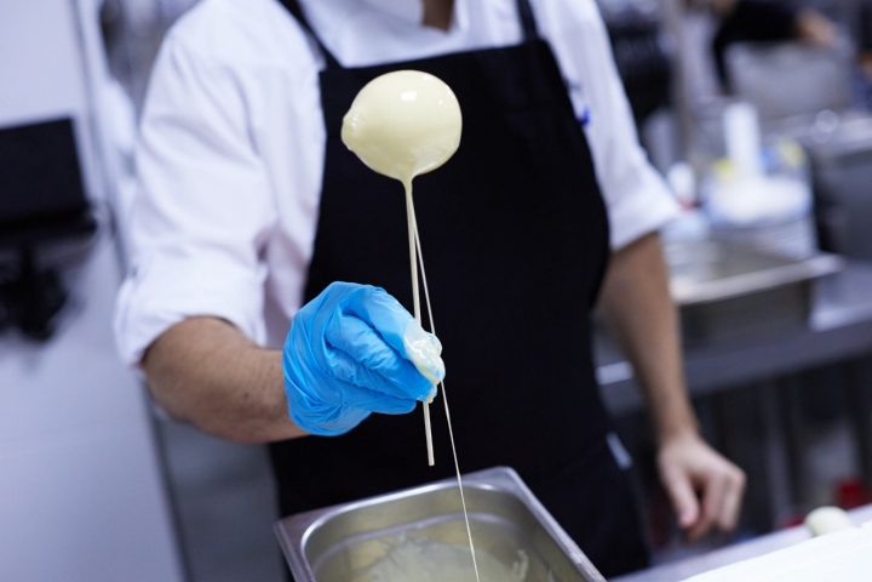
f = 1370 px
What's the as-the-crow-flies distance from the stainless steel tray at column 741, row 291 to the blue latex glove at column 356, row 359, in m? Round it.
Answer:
0.99 meters
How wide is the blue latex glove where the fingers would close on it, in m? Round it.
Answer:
0.10 meters
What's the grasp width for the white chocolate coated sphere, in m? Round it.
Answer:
0.08 meters
